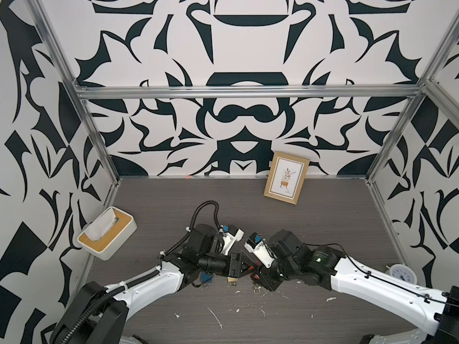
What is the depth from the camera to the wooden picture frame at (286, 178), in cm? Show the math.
Opposite edges: (281, 201), (292, 154)
Actual span ≈ 20.1 cm
Span in pixels = √((292 − 281)² + (201 − 154)²) = 48 px
Focal length ≈ 270 px
Depth = focal length × actual span / span in pixels = 270 × 20.1 / 48 = 113.1 cm
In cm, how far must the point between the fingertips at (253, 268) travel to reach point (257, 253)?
10.0
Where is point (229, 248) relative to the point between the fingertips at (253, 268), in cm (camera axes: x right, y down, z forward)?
-7.1, -6.4, -4.7
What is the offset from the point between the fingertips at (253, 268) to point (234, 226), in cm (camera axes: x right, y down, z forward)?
-5.6, -12.2, 0.0
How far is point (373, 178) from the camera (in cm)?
126.8
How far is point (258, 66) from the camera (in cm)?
90.7
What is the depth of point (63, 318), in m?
0.450
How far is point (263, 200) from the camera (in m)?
1.159
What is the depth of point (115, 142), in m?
1.137
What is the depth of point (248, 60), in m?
0.894
